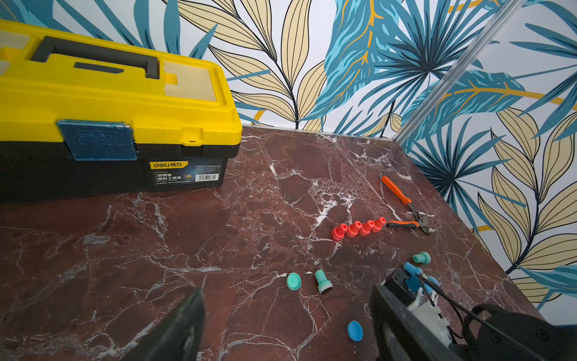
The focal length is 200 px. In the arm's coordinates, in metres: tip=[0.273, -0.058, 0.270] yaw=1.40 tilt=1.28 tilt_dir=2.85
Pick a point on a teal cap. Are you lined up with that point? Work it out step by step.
Teal cap: at (293, 280)
Spot straight below the gripper: (217, 360)
Gap right in the picture ≈ 0.107 m
Gap up in the picture ≈ 0.106 m
Picture right, in the arm's axes = (cos(yaw), sin(yaw)) = (cos(1.40), sin(1.40)) = (0.170, 0.985)
Picture up, in the arm's axes = (-sin(yaw), cos(yaw)) = (-0.985, 0.170)
Move = gap right × picture right + gap up × picture up = 0.107 × (0.170, 0.985) + 0.106 × (-0.985, 0.170) = (-0.086, 0.123) m
Goal = tip + move = (0.273, -0.058) + (-0.086, 0.123) = (0.187, 0.065) m
Length of the move = √((-0.086)² + 0.123²) = 0.150 m
Lined up (within 0.02 m)? 0.150 ≥ 0.02, so no
